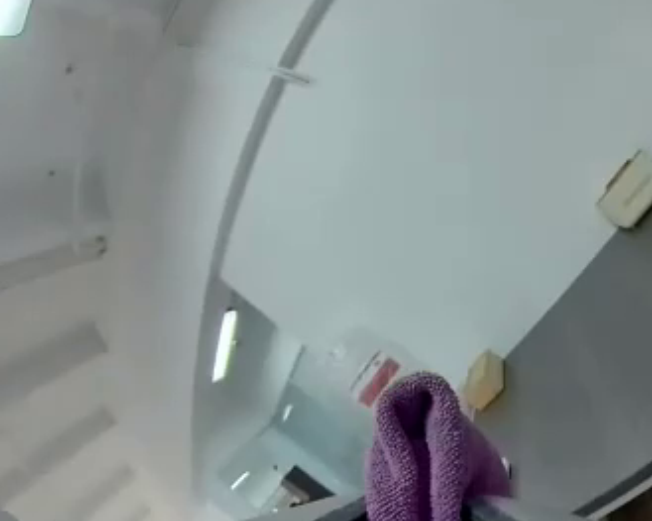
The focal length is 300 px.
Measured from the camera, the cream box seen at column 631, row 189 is 0.530 meters away.
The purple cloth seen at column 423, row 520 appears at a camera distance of 0.066 meters.
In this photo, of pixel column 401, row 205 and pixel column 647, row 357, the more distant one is pixel column 401, row 205.
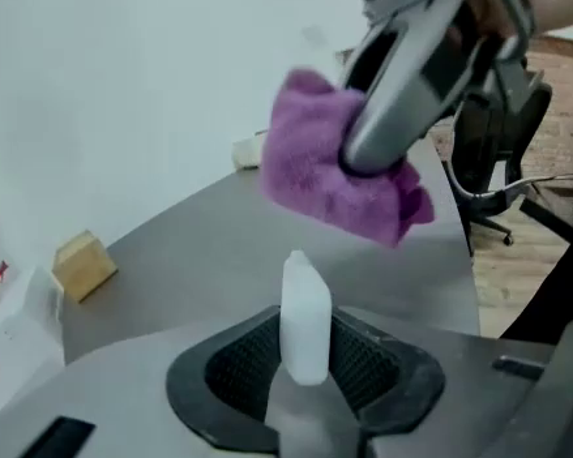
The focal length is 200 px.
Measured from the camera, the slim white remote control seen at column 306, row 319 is 0.086 meters away.
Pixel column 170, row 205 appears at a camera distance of 0.644 meters.
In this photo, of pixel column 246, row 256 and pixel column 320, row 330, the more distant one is pixel column 246, row 256.
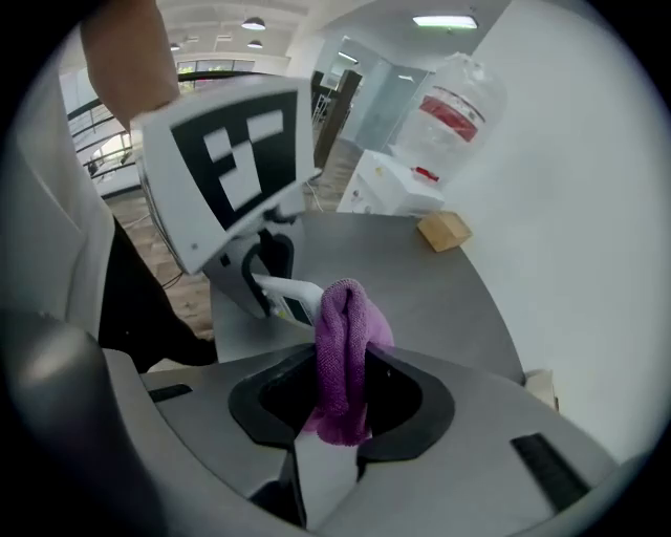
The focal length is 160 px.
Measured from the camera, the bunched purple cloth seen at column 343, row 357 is 0.086 meters away.
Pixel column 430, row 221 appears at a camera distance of 0.441 meters.
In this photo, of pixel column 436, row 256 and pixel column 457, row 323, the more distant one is pixel column 436, row 256.
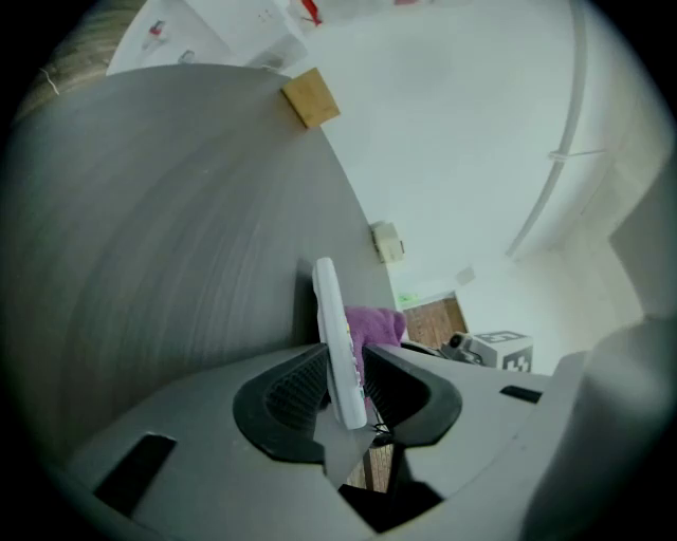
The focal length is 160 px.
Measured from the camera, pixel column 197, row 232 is 0.061 meters away.
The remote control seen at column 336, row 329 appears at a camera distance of 0.108 meters.
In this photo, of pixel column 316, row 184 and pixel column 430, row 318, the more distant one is pixel column 430, row 318.
